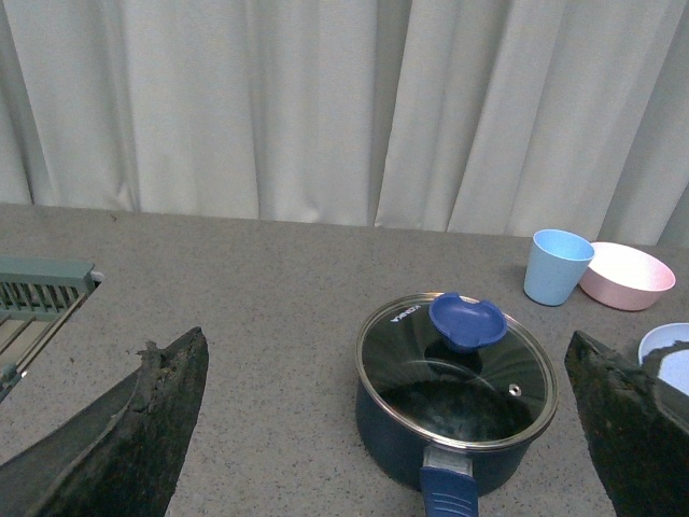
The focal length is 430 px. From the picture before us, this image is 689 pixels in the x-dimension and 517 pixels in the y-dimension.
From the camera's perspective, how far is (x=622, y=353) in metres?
0.52

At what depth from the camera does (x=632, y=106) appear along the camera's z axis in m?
0.62

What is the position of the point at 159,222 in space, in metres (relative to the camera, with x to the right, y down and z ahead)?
(-0.305, -0.072, 0.708)

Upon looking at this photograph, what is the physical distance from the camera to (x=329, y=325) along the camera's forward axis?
518 mm

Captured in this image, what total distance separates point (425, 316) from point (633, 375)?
0.31 meters

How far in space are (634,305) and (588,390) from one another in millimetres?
592

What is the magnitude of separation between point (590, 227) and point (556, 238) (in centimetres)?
20.4

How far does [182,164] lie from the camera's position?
684 mm

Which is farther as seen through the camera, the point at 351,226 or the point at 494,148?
the point at 351,226

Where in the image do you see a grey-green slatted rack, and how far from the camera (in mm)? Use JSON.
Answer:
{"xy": [44, 282], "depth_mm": 574}

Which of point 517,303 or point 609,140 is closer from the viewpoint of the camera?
point 517,303

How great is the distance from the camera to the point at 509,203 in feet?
2.30

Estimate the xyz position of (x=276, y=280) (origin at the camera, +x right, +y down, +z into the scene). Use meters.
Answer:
(-0.093, 0.020, 0.591)

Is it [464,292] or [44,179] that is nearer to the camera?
[464,292]

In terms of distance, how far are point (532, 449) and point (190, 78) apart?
62.7cm

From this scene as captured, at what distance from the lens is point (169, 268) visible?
599 millimetres

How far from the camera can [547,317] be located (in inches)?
22.20

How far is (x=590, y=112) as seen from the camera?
622 mm
